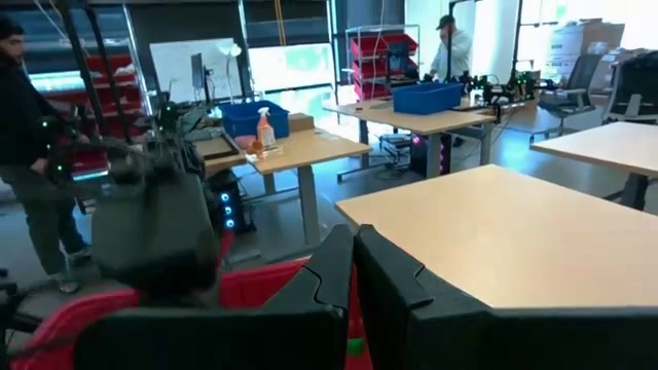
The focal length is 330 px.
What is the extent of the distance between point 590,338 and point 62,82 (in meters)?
4.55

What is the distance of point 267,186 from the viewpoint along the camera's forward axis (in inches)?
131.04

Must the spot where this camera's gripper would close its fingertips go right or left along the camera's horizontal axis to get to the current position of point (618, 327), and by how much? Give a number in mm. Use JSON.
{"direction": "right", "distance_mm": 20}

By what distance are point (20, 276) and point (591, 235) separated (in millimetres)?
3285

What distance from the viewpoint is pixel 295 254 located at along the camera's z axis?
7.898ft

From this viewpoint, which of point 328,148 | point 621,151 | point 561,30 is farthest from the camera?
point 561,30

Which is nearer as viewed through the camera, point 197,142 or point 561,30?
point 197,142

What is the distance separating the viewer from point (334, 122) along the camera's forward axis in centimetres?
372.7

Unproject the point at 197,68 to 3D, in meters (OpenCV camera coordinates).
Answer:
(-1.349, -1.170, 3.472)

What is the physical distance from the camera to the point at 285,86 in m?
4.44

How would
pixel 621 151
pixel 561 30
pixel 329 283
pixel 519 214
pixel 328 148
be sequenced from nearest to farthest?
1. pixel 329 283
2. pixel 519 214
3. pixel 621 151
4. pixel 328 148
5. pixel 561 30

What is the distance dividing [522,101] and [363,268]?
3.80m

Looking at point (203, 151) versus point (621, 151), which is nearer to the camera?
point (621, 151)

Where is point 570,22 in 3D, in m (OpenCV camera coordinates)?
(3.187, -2.081, 4.345)

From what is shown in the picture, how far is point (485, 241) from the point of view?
88.9cm

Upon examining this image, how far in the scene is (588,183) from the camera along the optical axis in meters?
2.94

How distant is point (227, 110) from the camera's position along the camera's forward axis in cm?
267.4

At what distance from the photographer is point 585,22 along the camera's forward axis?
4.30 meters

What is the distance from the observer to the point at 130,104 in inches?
143.20

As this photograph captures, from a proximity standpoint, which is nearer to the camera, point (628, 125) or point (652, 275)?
point (652, 275)

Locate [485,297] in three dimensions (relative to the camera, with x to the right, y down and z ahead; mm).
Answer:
(331, 244, 695)

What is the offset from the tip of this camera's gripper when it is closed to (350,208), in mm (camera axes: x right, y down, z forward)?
(67, 75, 1043)

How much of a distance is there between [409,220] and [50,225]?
241.6 cm

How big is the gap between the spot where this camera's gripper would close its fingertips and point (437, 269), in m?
0.76

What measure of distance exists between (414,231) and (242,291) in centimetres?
59.2

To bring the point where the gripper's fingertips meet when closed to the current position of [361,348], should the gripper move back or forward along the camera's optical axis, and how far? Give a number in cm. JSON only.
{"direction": "forward", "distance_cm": 40.2}

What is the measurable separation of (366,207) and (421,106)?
2.09 meters
